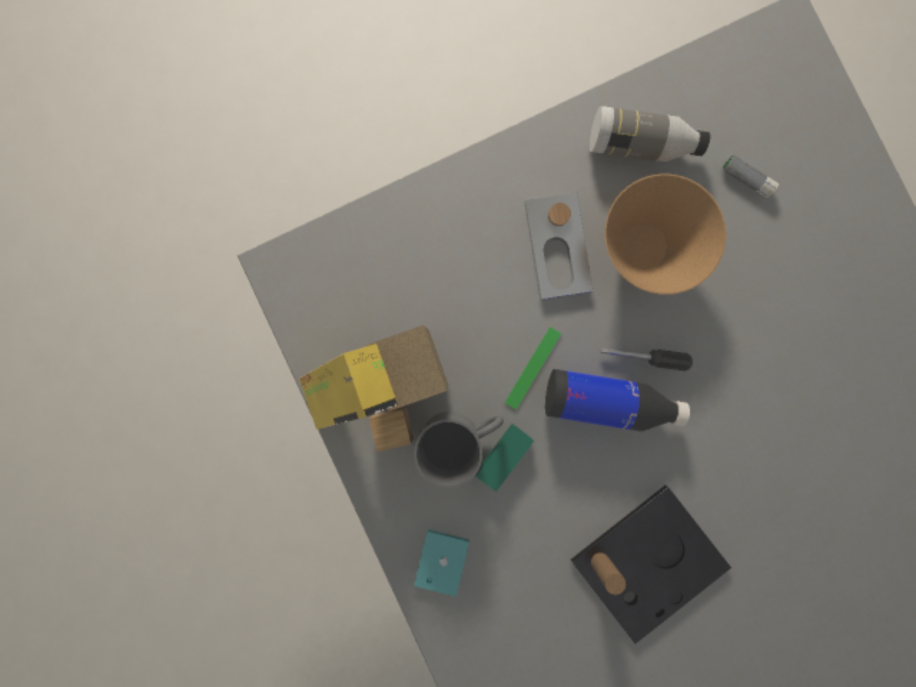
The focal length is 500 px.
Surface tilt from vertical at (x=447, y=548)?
About 89 deg.
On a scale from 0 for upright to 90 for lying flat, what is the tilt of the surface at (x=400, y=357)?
About 90 deg.
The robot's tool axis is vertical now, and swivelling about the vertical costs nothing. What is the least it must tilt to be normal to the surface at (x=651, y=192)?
About 60 deg.
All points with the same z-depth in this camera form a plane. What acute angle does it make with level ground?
About 2 deg.
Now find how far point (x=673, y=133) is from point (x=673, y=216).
About 10.1 centimetres.
